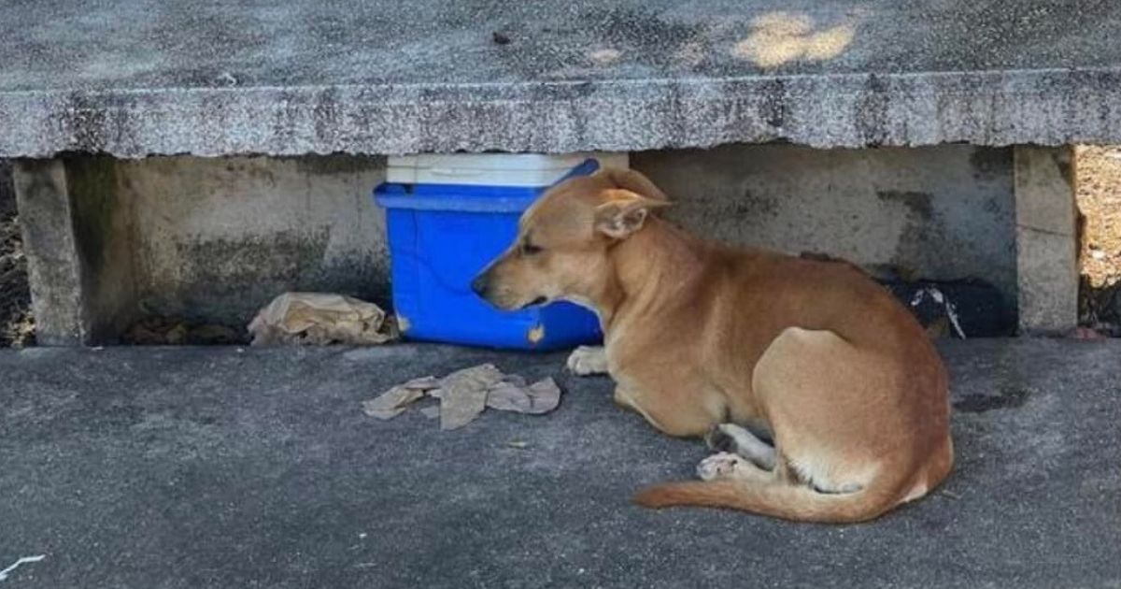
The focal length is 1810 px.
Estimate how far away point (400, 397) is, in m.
5.461
